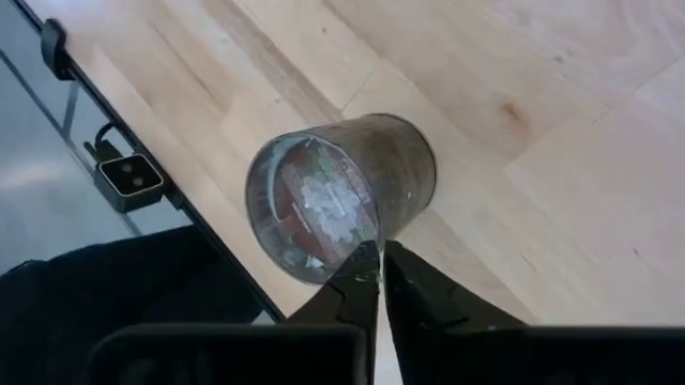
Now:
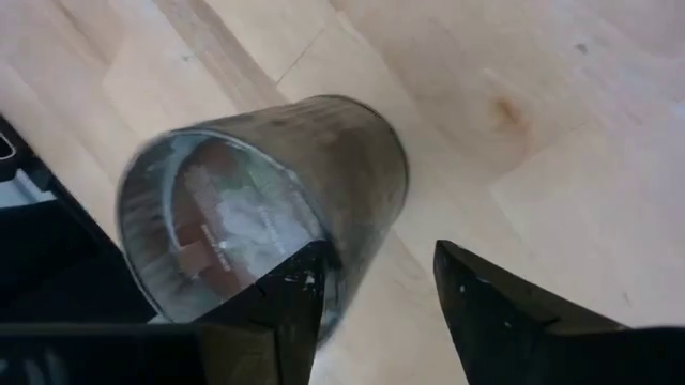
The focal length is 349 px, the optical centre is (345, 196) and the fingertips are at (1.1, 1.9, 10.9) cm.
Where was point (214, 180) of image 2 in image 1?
[298, 171]
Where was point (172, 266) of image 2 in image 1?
[276, 234]
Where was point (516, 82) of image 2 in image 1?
[515, 90]
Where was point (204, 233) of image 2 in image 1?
[294, 209]
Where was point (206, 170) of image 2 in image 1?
[293, 165]
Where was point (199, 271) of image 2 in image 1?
[292, 236]
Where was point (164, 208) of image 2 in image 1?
[269, 194]
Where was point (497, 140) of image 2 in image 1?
[506, 134]
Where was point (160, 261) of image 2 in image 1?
[269, 228]
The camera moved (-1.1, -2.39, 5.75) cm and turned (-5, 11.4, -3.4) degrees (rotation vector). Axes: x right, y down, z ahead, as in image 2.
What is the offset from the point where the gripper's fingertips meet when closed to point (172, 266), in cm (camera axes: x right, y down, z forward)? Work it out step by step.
Same point in image 1: (276, 234)
Lens distortion: small
Corrected for the turn = (276, 234) rotated by (5, -11.4, 3.4) degrees = (199, 198)
Shift in y = 198 - 266 = -68 px
Pixels from centre = 198 - 196 = 2 px
Depth = (focal length * move down - pixels from centre * move ahead) / shift = (349 * (-2.39) - 2 * 5.75) / (-68) = (-834.11 - 11.5) / (-68) = -845.61 / (-68) = 12.4 cm
Right of the camera = (x - centre x) * depth / focal length = (172 - 345) * 12.4 / 349 = -6.1 cm
Down from the camera = (y - centre y) * depth / focal length = (266 - 196) * 12.4 / 349 = 2.5 cm
Offset = (right, down, depth) - fingertips = (-6.1, 2.5, 12.4) - (1.1, 1.9, 10.9) = (-7.2, 0.6, 1.5) cm
Between the fingers? no
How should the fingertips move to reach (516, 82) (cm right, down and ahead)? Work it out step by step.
Same point in image 1: (515, 90)
Lens distortion: small
Corrected for the turn = (515, 90) rotated by (5, -11.4, 3.4) degrees = (446, 73)
Shift in x = 446 - 516 = -70 px
Pixels from centre = 446 - 345 = 101 px
Depth = (focal length * move right - pixels from centre * move ahead) / shift = (349 * (-1.1) - 101 * 5.75) / (-70) = (-383.9 - 580.75) / (-70) = -964.65 / (-70) = 13.8 cm
Right of the camera = (x - centre x) * depth / focal length = (516 - 345) * 13.8 / 349 = 6.8 cm
Down from the camera = (y - centre y) * depth / focal length = (82 - 196) * 13.8 / 349 = -4.5 cm
Offset = (right, down, depth) - fingertips = (6.8, -4.5, 13.8) - (1.1, 1.9, 10.9) = (5.7, -6.4, 2.9) cm
Between the fingers? no
